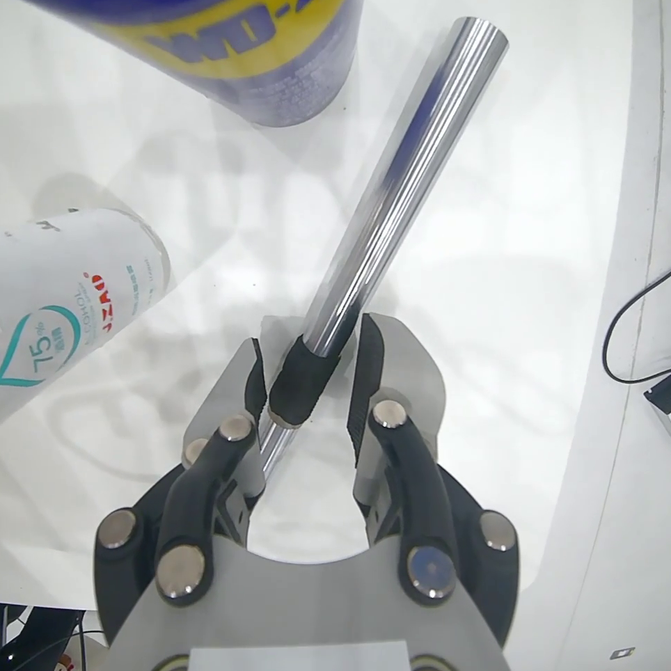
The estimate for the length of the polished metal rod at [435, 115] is 4.3 inches.
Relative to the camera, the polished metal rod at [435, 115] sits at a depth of 3.6 inches.
